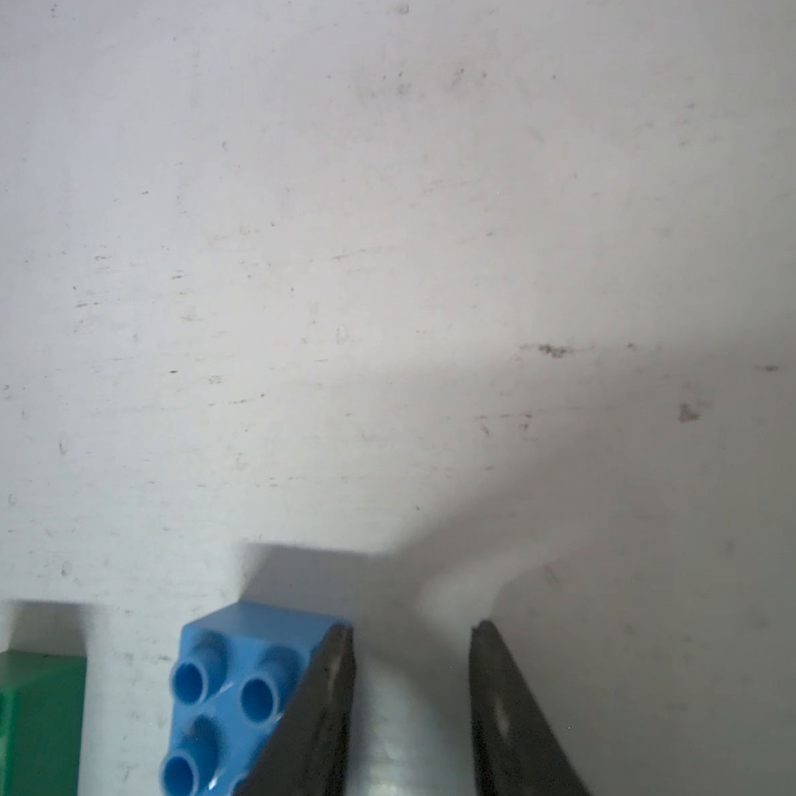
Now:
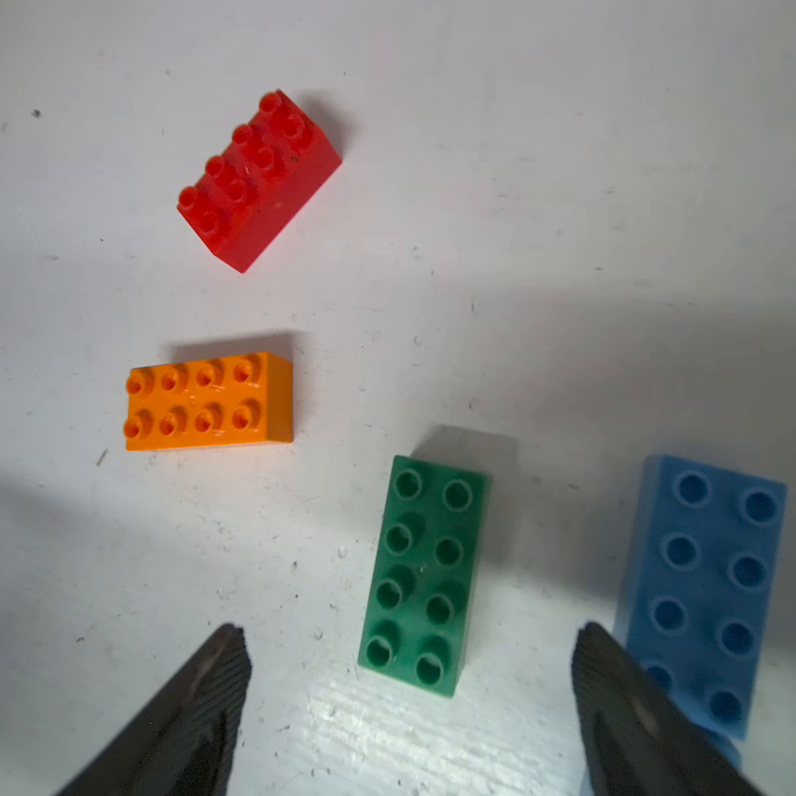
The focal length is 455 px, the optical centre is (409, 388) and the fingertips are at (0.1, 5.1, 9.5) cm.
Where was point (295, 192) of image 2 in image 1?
out of view
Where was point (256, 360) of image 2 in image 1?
out of view
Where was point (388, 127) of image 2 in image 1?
out of view
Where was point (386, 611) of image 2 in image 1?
out of view
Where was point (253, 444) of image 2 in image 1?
out of view
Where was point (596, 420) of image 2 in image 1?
[183, 565]
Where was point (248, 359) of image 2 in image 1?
out of view
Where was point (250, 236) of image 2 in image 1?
out of view
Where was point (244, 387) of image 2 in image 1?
out of view
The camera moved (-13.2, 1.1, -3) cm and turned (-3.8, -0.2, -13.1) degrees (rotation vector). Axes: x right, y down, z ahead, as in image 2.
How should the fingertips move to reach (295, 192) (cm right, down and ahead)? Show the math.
Same point in image 1: out of view, so can't triangulate
Depth by eye ≈ 18.9 cm
Right of the camera ≈ -4.8 cm
Down from the camera ≈ -7.6 cm
From the fingertips = (right, down, depth) - fingertips = (-4.8, -7.6, 18.9) - (0.1, 5.1, 9.5) = (-4.9, -12.7, 9.4) cm
Between the fingers? no
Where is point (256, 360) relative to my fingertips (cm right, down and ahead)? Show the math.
Same point in image 1: out of view, so can't triangulate
Depth by eye ≈ 17.0 cm
Right of the camera = (x - centre x) * depth / focal length = (256 - 409) * 17.0 / 455 = -5.7 cm
Down from the camera = (y - centre y) * depth / focal length = (360 - 388) * 17.0 / 455 = -1.0 cm
From the fingertips = (right, down, depth) - fingertips = (-5.7, -1.0, 17.0) - (0.1, 5.1, 9.5) = (-5.8, -6.1, 7.5) cm
Between the fingers? no
